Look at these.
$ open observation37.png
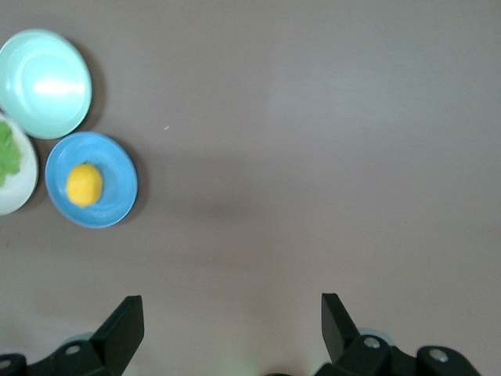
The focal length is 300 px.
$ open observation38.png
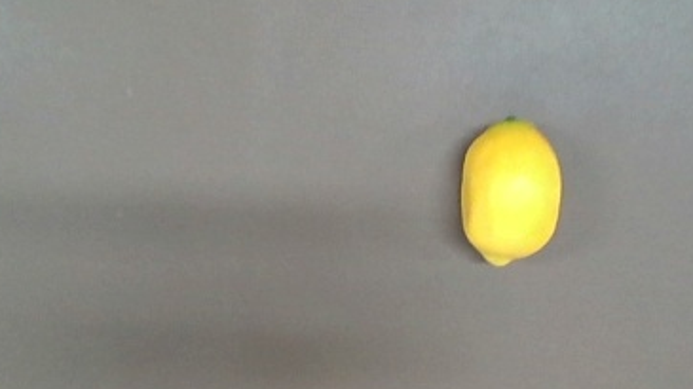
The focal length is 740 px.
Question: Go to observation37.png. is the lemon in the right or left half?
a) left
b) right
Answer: a

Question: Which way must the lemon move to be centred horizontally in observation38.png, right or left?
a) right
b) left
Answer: b

